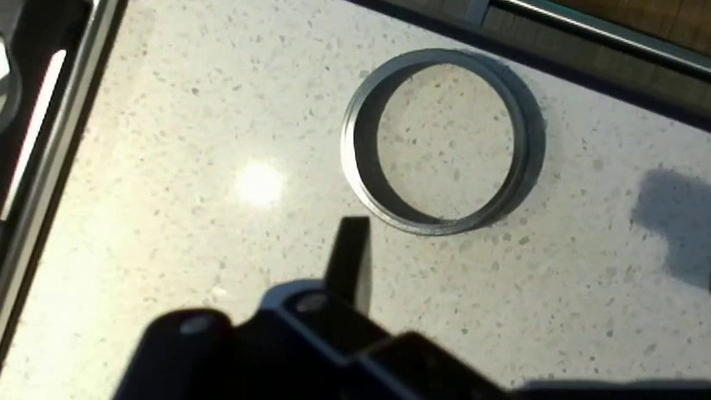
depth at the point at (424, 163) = 307 mm
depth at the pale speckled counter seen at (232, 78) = 328 mm
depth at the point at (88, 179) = 349 mm
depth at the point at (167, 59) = 335 mm
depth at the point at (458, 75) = 301 mm
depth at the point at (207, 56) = 330 mm
